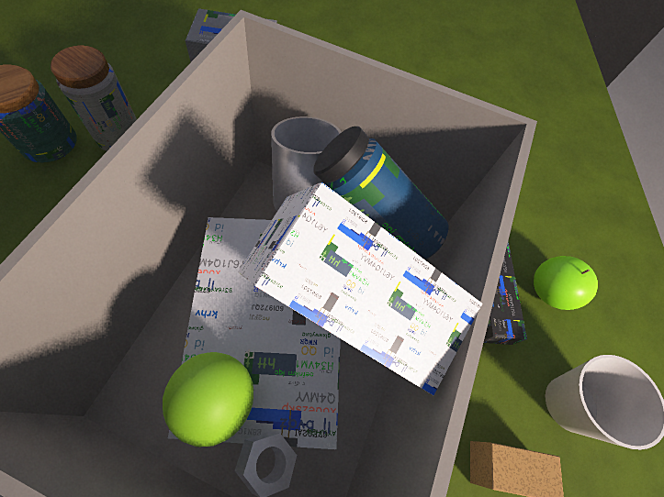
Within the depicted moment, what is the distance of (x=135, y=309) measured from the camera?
39.3 cm

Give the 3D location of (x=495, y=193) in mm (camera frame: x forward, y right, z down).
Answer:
(338, 145, -49)

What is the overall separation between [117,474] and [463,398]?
0.816ft

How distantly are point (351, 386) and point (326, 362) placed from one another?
120 mm

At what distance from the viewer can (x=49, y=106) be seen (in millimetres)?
465

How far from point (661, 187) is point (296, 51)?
229.2 cm

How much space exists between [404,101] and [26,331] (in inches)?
14.64

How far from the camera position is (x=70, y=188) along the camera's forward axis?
1.640 feet

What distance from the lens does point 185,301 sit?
1.472 feet

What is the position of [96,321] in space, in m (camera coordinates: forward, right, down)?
(0.336, -0.218, 0.068)

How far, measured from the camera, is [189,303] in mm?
448

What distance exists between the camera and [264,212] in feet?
1.69

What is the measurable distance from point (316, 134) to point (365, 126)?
0.06 meters

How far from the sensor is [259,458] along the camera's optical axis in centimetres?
38.7

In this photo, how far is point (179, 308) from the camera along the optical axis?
444 millimetres

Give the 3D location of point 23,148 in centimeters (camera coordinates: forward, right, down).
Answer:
(47.9, -41.0, -13.3)

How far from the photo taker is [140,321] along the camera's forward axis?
41.4 centimetres

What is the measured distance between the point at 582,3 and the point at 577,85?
0.49m
